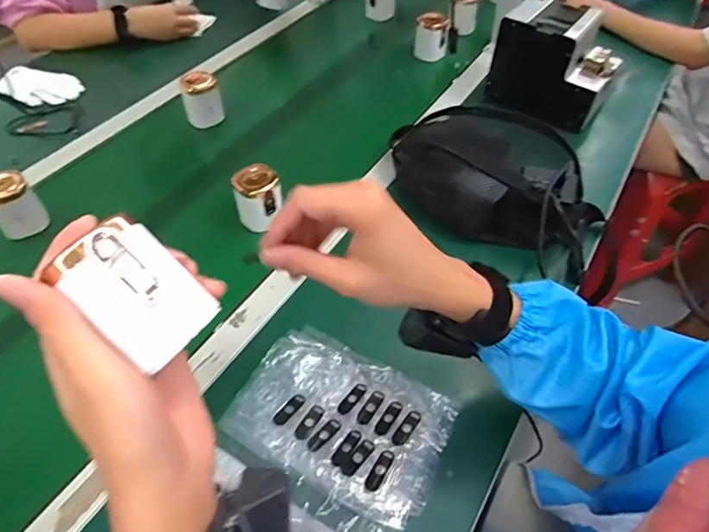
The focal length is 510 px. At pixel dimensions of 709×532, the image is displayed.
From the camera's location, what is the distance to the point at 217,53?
3.477ft

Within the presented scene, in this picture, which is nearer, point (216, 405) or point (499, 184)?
point (216, 405)

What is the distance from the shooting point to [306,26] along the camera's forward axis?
128.7 cm

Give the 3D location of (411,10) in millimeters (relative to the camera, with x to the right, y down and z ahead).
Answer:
(146, -651, 1288)

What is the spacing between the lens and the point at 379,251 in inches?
13.88

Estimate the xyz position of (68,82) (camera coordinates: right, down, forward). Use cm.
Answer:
(-52.5, -33.7, 93.1)

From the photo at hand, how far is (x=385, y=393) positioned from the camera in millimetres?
535

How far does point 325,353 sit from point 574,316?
27.6cm

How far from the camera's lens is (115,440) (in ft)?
0.798

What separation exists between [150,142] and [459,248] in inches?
22.32

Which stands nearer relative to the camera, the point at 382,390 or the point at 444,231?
the point at 382,390

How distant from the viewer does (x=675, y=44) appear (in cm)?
98.0

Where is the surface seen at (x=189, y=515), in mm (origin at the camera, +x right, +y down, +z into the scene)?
(-85, 128, 263)

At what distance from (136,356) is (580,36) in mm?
810

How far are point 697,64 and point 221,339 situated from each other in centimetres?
103.1

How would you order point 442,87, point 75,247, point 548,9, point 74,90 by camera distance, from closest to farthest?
point 75,247, point 548,9, point 74,90, point 442,87

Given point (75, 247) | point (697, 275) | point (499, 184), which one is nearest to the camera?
point (75, 247)

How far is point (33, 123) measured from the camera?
875mm

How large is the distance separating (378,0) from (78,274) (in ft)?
3.526

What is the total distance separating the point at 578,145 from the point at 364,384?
56.1 centimetres

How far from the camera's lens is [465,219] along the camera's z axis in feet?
2.251

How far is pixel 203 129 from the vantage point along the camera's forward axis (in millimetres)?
888

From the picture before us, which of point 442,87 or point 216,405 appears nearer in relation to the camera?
point 216,405
